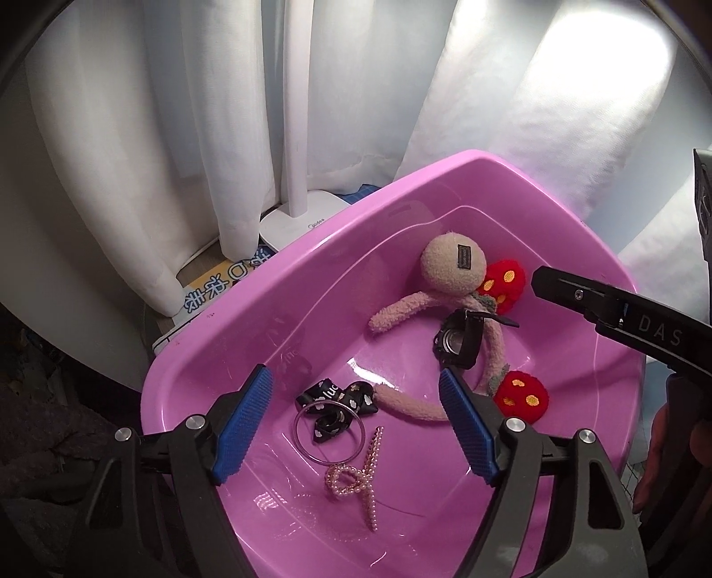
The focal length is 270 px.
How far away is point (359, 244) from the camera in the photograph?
17.3cm

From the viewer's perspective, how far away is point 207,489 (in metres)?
0.05

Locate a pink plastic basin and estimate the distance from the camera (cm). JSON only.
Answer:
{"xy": [285, 284], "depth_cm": 13.7}

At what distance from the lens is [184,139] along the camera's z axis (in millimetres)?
214

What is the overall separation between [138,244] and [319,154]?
0.806ft

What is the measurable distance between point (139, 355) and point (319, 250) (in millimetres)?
468

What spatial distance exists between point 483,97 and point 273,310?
333 millimetres

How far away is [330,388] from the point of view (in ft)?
0.84

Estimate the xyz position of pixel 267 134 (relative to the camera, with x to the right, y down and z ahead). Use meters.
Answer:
(-0.103, -0.188, 0.264)

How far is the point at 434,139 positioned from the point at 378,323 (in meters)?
0.24

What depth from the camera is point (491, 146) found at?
0.768 ft

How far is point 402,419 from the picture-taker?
268mm

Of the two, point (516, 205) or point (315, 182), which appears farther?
point (315, 182)

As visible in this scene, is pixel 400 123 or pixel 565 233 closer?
pixel 565 233

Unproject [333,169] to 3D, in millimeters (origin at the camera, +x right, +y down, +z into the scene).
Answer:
(-33, -184, 363)

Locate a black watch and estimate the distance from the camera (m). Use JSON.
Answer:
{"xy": [458, 343], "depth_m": 0.286}

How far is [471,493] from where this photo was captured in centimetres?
20.7

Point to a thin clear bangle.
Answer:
(329, 432)

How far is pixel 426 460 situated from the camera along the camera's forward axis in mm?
247

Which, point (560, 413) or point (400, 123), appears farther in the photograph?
point (400, 123)

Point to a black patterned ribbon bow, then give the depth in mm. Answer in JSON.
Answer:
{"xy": [333, 397], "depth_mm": 250}

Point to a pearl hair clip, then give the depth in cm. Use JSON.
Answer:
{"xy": [356, 480], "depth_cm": 21.3}
